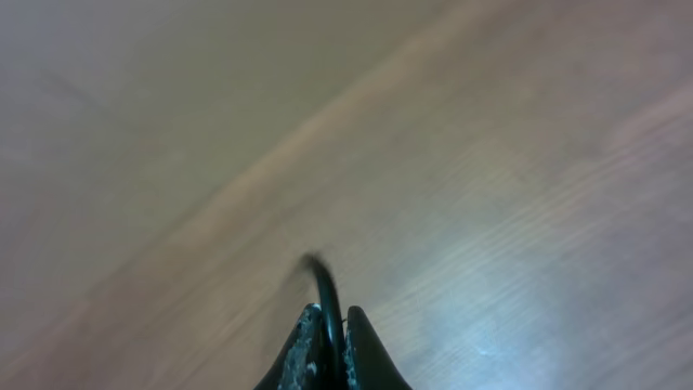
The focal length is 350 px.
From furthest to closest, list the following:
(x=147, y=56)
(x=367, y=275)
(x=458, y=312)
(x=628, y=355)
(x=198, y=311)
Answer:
(x=198, y=311) > (x=147, y=56) > (x=367, y=275) > (x=458, y=312) > (x=628, y=355)

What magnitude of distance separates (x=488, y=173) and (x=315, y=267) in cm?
26.5

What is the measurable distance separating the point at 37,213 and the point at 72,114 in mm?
204

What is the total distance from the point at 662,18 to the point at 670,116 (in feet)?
0.481

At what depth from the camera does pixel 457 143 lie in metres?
0.486

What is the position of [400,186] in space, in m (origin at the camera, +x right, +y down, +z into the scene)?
(0.080, -0.009, 0.498)

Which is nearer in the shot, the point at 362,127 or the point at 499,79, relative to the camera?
the point at 499,79

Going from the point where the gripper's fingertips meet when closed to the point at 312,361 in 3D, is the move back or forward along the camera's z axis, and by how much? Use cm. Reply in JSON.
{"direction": "back", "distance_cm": 3.1}

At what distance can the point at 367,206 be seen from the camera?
50.8 cm

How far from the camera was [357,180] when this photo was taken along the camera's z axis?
1.768 ft

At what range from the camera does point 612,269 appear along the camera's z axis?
0.341 m

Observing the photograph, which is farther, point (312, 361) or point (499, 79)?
point (499, 79)

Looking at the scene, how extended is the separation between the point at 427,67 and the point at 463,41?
70mm

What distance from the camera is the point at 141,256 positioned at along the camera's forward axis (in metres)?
0.711

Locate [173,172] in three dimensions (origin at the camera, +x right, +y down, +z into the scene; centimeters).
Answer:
(-30.7, -3.7, 63.3)

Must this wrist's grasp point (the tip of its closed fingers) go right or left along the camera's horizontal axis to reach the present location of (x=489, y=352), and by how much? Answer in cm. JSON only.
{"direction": "right", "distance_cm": 15.0}

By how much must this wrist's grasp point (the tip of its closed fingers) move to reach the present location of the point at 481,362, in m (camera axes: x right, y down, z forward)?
(0.141, 0.139, 0.263)

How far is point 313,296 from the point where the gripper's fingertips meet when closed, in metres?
0.406

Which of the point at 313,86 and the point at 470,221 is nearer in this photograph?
the point at 470,221

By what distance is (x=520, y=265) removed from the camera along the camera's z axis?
380 mm

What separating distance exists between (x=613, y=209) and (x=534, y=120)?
0.144 m

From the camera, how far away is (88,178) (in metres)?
0.576

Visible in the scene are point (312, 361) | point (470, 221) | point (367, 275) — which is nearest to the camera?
point (312, 361)

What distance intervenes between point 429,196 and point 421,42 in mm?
301

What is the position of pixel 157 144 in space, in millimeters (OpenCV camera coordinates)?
(-312, -81, 587)

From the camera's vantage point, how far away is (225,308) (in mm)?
547

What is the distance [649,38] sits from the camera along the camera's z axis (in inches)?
16.75
